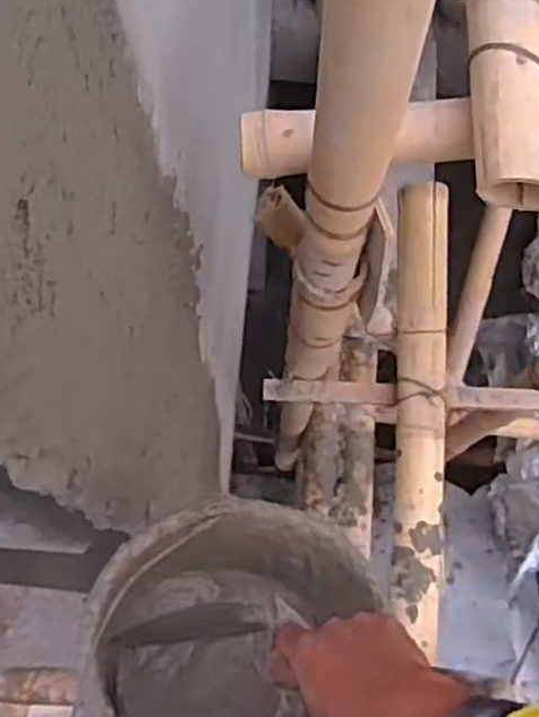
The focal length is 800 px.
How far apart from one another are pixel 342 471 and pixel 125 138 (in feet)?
5.818

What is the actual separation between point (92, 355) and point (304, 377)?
0.927 meters

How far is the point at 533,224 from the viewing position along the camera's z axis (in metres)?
2.401

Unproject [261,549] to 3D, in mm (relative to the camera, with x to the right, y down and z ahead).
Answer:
(-6, 162, 759)

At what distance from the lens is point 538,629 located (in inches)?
100.05

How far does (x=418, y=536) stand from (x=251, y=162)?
0.910 metres

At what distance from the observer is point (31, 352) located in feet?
1.603

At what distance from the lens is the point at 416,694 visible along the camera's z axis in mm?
528

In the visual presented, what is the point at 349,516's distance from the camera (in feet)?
7.538

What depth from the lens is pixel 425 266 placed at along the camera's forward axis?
1.488m

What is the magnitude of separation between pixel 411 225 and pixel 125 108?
3.177 feet

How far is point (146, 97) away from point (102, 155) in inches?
6.32

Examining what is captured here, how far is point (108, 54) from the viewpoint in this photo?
0.562 m

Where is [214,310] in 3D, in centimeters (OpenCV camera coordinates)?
(-10.6, -10.3, 158.3)

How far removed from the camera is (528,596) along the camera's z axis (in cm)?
249.6

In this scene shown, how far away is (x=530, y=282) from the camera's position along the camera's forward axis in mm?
2398

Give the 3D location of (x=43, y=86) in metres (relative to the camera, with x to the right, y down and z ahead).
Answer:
(-0.129, -0.156, 0.442)

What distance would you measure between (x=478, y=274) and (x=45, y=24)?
1.969 meters
